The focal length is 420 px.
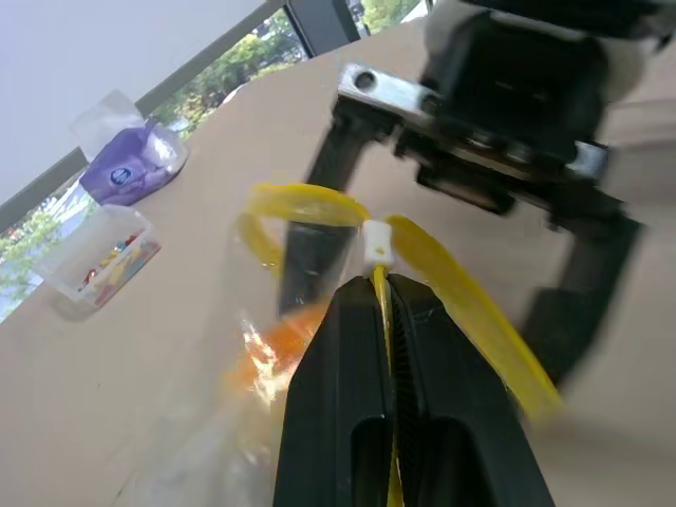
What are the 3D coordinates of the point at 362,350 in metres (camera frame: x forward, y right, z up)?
(0.067, 0.004, -0.015)

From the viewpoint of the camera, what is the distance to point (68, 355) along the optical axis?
0.316 m

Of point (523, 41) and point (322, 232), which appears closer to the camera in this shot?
point (523, 41)

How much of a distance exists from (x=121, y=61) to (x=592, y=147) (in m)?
0.741

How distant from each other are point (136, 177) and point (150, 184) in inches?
0.63

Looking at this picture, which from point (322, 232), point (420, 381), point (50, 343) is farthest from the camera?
point (50, 343)

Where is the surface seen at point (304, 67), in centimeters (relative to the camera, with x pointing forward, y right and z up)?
(58.1, -4.5, 26.9)

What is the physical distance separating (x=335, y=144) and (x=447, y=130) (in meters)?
0.038

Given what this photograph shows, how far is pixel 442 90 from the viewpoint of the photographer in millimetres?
117

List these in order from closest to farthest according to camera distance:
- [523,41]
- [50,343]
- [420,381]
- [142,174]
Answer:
[420,381]
[523,41]
[50,343]
[142,174]

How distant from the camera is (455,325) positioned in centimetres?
7.3

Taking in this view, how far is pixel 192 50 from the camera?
2.454 ft

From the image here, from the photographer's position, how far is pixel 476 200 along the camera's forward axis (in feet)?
0.475

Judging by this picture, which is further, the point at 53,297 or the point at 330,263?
the point at 53,297

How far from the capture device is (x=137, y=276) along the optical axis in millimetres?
358

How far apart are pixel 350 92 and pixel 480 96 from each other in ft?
0.123

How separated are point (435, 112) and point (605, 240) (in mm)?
58

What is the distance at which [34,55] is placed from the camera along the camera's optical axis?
57.5cm

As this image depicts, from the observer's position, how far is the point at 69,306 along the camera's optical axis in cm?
37.9

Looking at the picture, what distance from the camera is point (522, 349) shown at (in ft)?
0.377

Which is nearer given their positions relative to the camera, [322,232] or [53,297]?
[322,232]

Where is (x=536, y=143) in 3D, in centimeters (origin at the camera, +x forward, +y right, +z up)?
(11.0, 5.3, 3.1)

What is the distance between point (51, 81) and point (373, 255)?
69.0 centimetres
